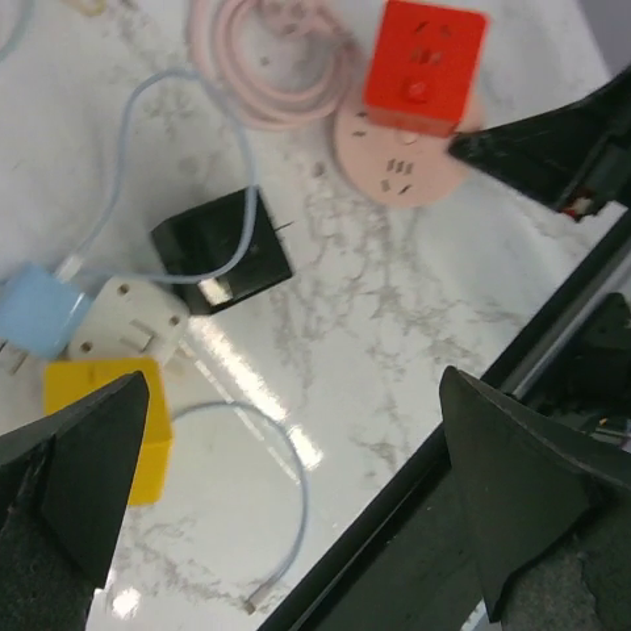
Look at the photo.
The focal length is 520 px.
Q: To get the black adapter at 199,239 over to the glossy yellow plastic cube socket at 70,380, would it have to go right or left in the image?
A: Left.
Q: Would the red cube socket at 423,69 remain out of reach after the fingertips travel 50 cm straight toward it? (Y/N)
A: N.
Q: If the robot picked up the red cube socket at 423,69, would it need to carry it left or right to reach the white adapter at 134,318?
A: Left.
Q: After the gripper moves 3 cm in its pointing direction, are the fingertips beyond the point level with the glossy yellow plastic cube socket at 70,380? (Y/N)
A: N.
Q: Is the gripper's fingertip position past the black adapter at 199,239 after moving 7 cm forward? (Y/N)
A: N.
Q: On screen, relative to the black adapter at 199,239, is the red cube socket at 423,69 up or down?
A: Up.
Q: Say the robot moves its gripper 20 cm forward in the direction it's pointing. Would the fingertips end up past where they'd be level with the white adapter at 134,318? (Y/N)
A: Y.
